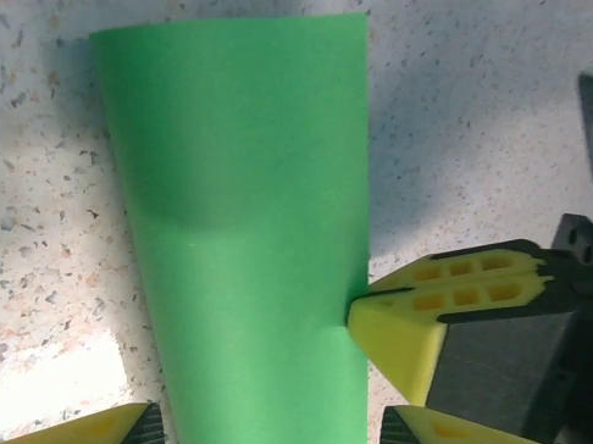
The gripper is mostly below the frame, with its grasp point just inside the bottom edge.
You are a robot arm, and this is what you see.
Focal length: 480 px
Distance from the jaw tips to the green paper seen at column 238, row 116 along the approach axis, in centimetres?
5
How much up-down offset separates the green paper from the TCP's approach line in the tool frame, in centimetres? Use signs: + is down.
-5
Where is the green paper left-right relative to the gripper fingers, and how far, in centimetres? Use signs: + is right.
-1
